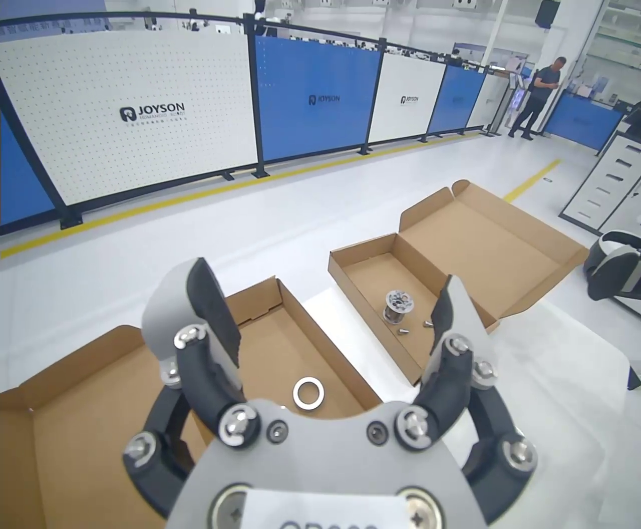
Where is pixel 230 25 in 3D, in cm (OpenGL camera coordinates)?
(-55.2, 150.8, -140.1)

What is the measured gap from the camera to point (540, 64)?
3.745 meters

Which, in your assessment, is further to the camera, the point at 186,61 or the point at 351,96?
the point at 351,96

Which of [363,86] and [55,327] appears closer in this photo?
[55,327]

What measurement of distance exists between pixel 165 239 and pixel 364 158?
2177mm

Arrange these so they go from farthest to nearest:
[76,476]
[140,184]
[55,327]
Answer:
1. [140,184]
2. [55,327]
3. [76,476]

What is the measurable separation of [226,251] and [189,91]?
1027mm

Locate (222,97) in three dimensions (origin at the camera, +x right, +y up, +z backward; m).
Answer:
(-0.638, 1.128, -1.555)

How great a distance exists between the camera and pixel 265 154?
6.590 feet

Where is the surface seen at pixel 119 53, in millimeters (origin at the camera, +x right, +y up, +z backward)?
(-1023, 1094, -1111)

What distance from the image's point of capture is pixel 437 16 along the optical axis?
411.7 centimetres

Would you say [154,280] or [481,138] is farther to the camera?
[481,138]

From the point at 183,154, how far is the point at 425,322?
1.825m

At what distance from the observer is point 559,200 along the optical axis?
7.964 ft

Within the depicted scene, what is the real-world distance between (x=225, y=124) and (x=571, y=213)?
3.179 metres

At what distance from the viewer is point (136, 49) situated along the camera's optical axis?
1.150m

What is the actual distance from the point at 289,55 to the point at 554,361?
7.246ft

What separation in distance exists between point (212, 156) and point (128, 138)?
524 mm

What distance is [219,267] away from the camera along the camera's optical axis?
4.272 feet

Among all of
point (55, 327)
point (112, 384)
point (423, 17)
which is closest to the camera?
point (112, 384)

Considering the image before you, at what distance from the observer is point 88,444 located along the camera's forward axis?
11.00 inches

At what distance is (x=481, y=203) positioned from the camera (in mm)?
615

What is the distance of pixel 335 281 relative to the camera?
56.3 cm
